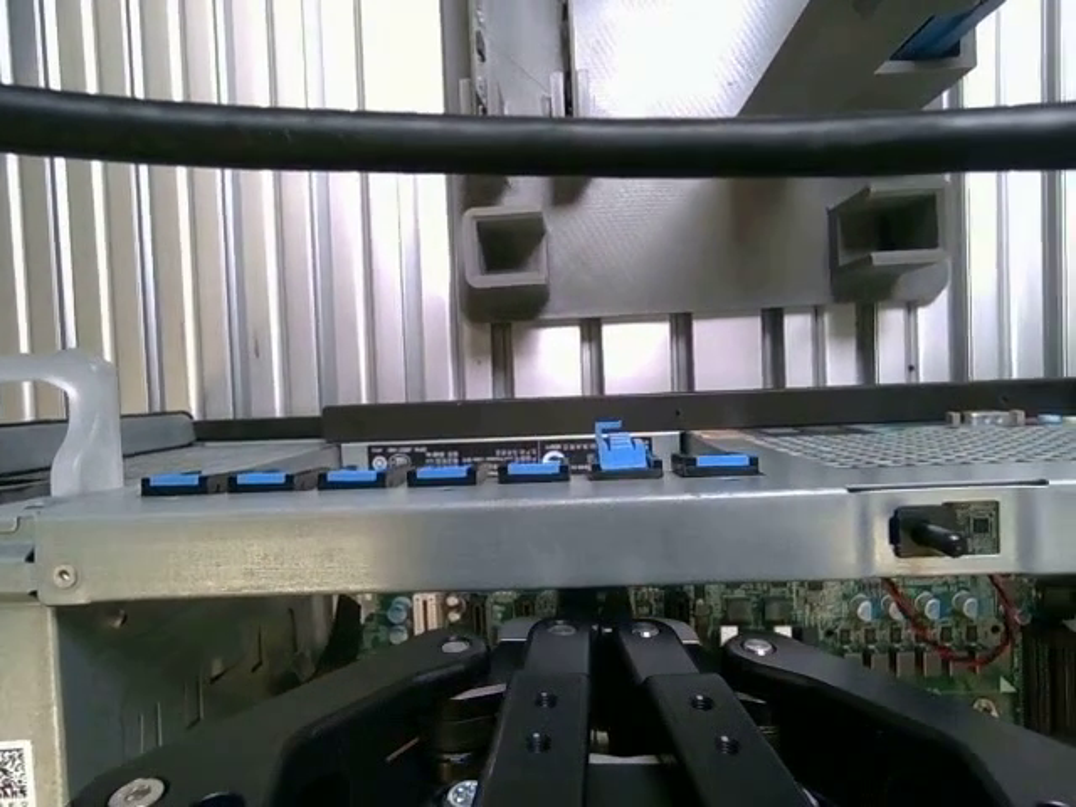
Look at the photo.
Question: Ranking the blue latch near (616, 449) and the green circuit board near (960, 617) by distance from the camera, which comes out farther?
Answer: the green circuit board

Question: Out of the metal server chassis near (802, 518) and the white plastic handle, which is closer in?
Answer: the metal server chassis

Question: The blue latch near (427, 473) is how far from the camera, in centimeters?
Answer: about 14.5 centimetres

